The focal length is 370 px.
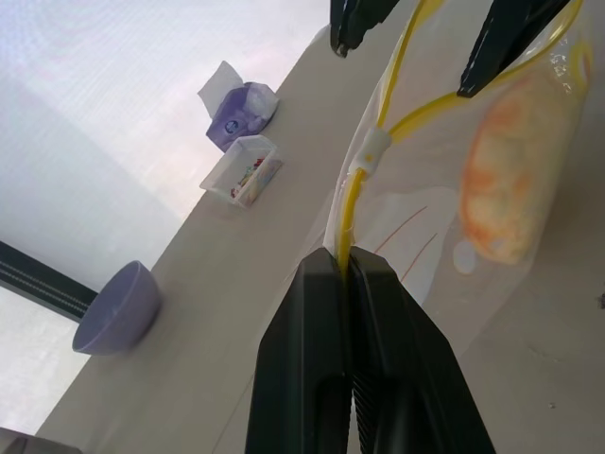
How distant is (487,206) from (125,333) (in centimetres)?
42.8

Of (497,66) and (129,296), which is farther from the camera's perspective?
(129,296)

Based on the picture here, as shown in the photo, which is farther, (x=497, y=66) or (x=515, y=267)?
(x=515, y=267)

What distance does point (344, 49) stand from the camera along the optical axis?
0.110 m

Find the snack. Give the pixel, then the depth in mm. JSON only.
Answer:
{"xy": [501, 181], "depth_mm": 179}

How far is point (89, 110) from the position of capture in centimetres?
73.3

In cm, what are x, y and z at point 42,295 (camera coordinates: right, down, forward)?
(-49.2, 12.9, 69.5)

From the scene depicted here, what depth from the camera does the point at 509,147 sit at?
0.571 feet

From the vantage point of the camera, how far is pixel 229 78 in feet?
2.105

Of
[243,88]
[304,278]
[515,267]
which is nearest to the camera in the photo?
[304,278]

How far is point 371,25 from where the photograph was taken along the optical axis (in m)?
0.113

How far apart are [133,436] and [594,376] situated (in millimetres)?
366

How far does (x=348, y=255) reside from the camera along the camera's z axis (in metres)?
0.087

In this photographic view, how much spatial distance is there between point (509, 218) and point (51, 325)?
82.4cm

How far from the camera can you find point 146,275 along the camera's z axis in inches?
19.16

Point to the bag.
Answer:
[444,218]

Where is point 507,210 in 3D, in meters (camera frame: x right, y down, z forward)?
(0.101, -0.009, 0.183)

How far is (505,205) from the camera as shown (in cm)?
18.2

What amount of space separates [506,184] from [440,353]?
14.4 centimetres
